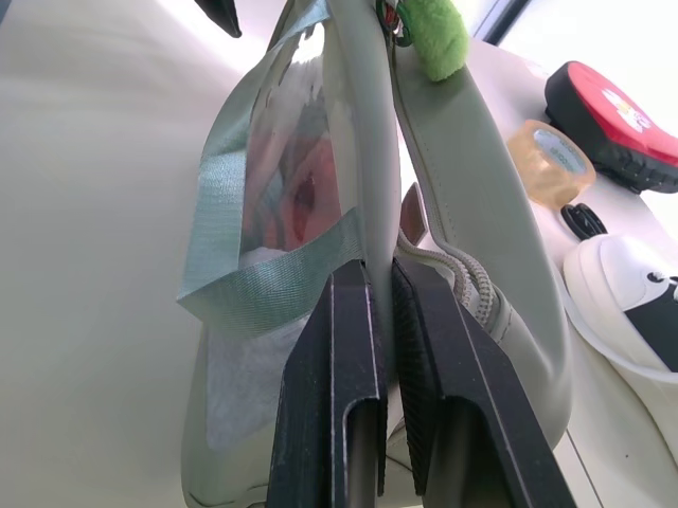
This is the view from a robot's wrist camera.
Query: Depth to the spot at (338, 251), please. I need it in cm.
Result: About 10.8 cm
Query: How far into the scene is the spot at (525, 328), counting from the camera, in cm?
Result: About 10.4 cm
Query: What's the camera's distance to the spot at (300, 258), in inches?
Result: About 4.7 in
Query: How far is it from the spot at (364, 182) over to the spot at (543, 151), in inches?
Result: About 18.7 in
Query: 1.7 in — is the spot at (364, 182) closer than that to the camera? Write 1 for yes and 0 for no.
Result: 0
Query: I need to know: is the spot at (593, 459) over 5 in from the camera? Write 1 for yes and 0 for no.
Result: 1
